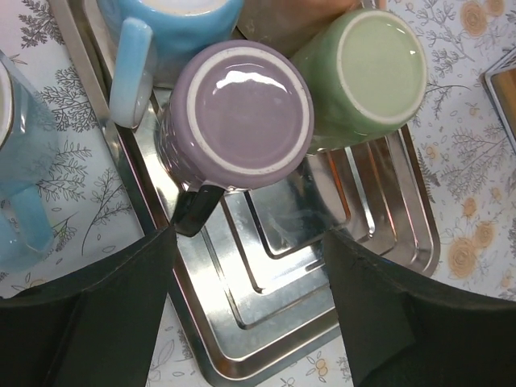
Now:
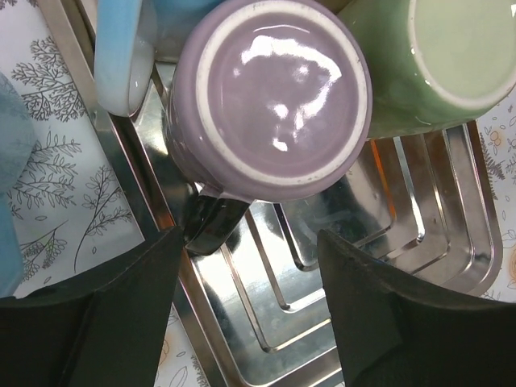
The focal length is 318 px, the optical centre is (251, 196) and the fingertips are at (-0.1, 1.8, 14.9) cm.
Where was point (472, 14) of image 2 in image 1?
[384, 58]
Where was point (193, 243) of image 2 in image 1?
[180, 225]
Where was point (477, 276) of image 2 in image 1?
[420, 267]
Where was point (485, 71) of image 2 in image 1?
[396, 97]
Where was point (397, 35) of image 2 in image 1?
[331, 73]
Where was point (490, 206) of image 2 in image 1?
[427, 207]
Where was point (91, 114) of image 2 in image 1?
[102, 126]
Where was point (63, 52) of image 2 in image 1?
[82, 78]
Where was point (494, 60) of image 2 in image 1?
[402, 90]
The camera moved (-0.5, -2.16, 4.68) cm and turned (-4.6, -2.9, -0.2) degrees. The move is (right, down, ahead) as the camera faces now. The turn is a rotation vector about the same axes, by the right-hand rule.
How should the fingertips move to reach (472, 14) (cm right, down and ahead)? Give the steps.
In image 1: (384, 58)
Lens distortion: small
Without the rotation = (384, 58) rotated by (4.6, 2.9, 0.2) degrees = (410, 23)
Disparity in x = 410 − 472 = -62 px
Pixels from centre = 410 − 251 = 159 px
Depth = (focal length × move right − pixels from centre × move ahead) ÷ disparity = (318 × (-0.5) − 159 × 4.68) ÷ (-62) = (-159 − 744.12) ÷ (-62) = -903.12 ÷ (-62) = 14.6 cm
Right of the camera ≈ 10.3 cm
Down from the camera ≈ -8.5 cm
Offset = (right, down, depth) − fingertips = (10.3, -8.5, 14.6) − (-0.1, 1.8, 14.9) = (10.4, -10.3, -0.3) cm
Between the fingers? no
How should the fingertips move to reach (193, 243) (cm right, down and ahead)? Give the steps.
In image 1: (180, 225)
Lens distortion: small
Without the rotation = (180, 225) rotated by (4.6, 2.9, 0.2) degrees = (197, 199)
Disparity in y = 199 − 243 = -44 px
Pixels from centre = 199 − 196 = 3 px
Depth = (focal length × move down − pixels from centre × move ahead) ÷ disparity = (318 × (-2.16) − 3 × 4.68) ÷ (-44) = (-686.88 − 14.04) ÷ (-44) = -700.92 ÷ (-44) = 15.9 cm
Right of the camera = (x − centre x) × depth ÷ focal length = (193 − 251) × 15.9 ÷ 318 = -2.9 cm
Down from the camera = (y − centre y) × depth ÷ focal length = (243 − 196) × 15.9 ÷ 318 = 2.4 cm
Offset = (right, down, depth) − fingertips = (-2.9, 2.4, 15.9) − (-0.1, 1.8, 14.9) = (-2.8, 0.6, 1.0) cm
Between the fingers? maybe
